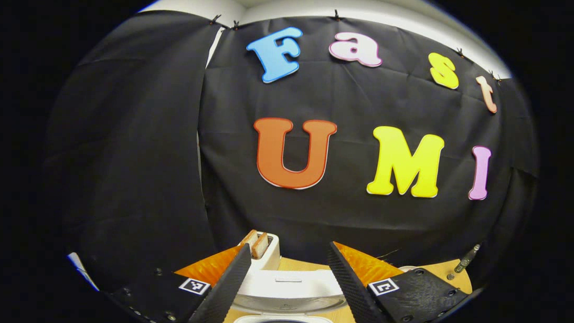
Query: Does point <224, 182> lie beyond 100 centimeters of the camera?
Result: no
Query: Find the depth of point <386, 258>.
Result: 54.8 centimeters
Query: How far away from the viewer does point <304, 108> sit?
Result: 60.0 centimeters
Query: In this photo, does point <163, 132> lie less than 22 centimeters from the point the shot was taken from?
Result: no
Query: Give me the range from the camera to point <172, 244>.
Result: 49.6 centimeters
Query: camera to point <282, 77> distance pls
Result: 59.3 centimeters
